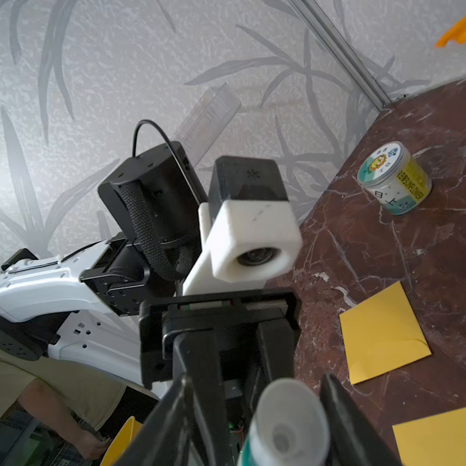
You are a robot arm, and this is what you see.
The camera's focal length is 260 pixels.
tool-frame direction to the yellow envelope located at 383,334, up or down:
down
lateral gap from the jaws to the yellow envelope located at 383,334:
0.175 m right
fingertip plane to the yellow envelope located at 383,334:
0.203 m
